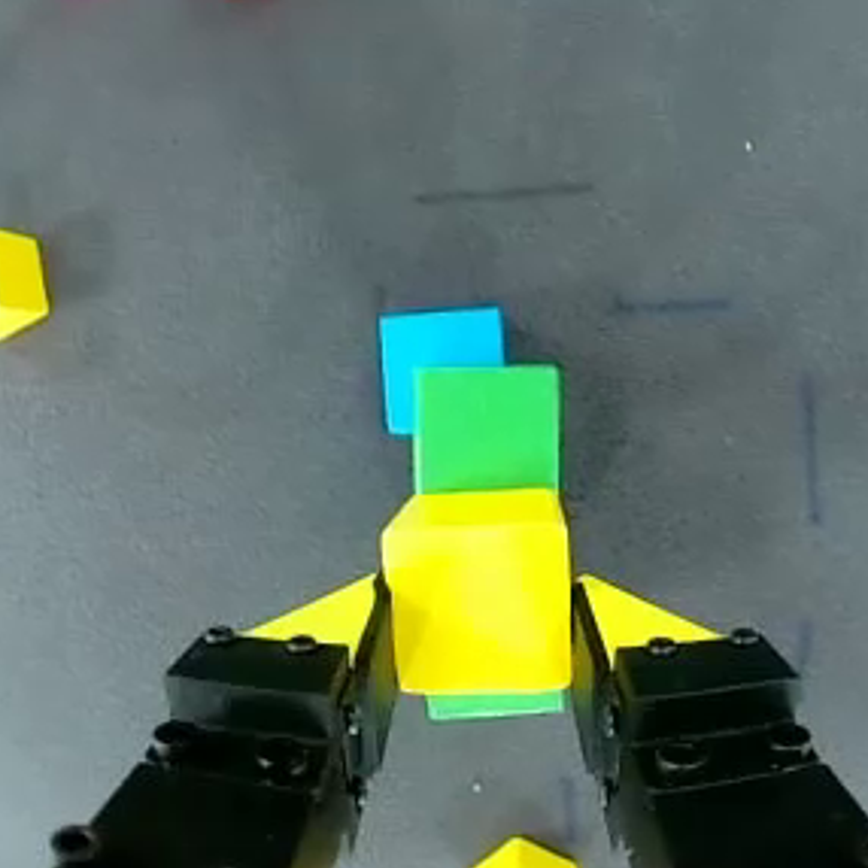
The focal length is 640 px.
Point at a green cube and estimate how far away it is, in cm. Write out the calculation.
Position in the image: (490, 420)
Opposite edges: (413, 431), (555, 427)
Size in pixels = √((555 - 413)² + (431 - 427)²) = 142 px
True size ≈ 2.9 cm
Depth = focal length × true size / size in pixels = 640 × 2.9 / 142 = 13.1 cm
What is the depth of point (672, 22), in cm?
18.7
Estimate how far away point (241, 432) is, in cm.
18.7
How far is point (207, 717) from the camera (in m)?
0.07
